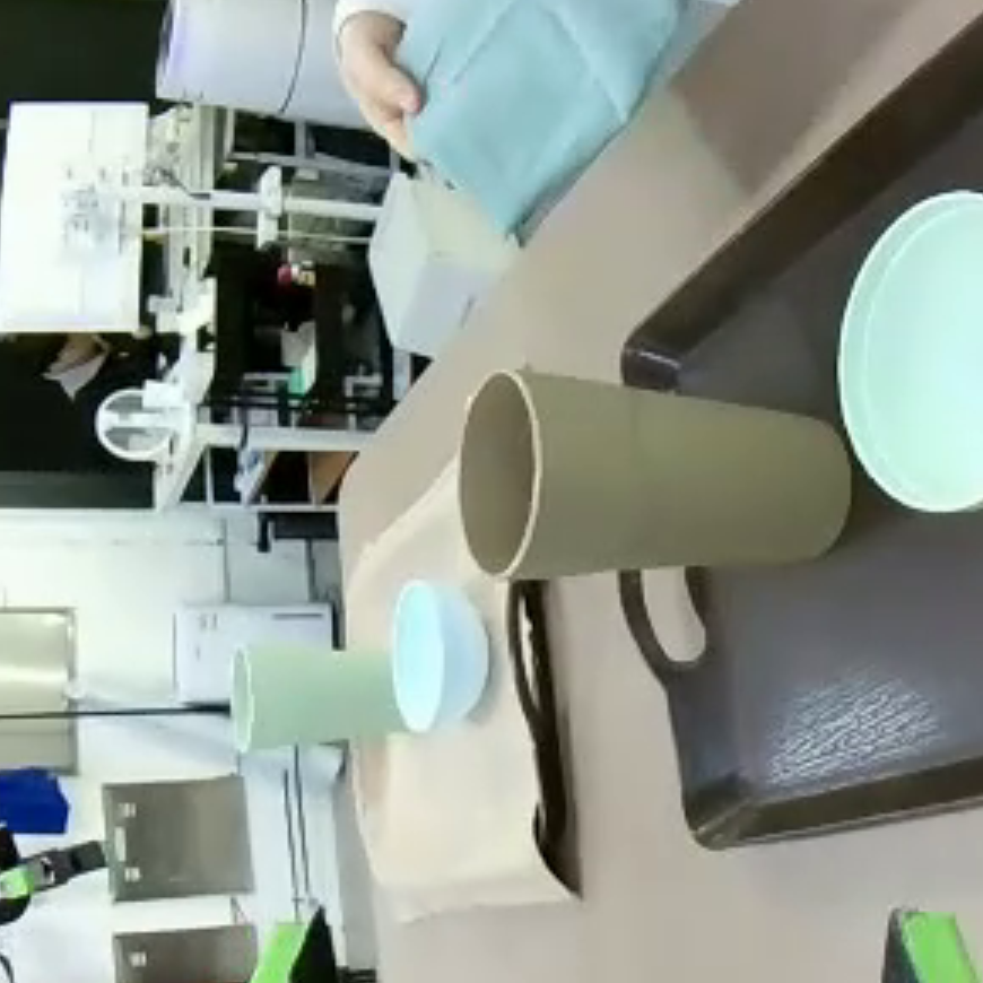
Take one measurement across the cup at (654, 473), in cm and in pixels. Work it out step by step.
Actual size ~ 7.3 cm
Edges: (654, 394), (654, 567)
Apparent size = 567 - 394 = 173 px
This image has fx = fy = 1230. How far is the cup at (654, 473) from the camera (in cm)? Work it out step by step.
Depth = focal length * actual size / apparent size = 1230 * 7.3 / 173 = 51.9 cm
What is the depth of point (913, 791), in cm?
54.4
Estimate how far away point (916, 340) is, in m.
0.46
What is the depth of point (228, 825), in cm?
390.7
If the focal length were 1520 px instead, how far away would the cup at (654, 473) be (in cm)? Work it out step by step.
Depth = focal length * actual size / apparent size = 1520 * 7.3 / 173 = 64.1 cm
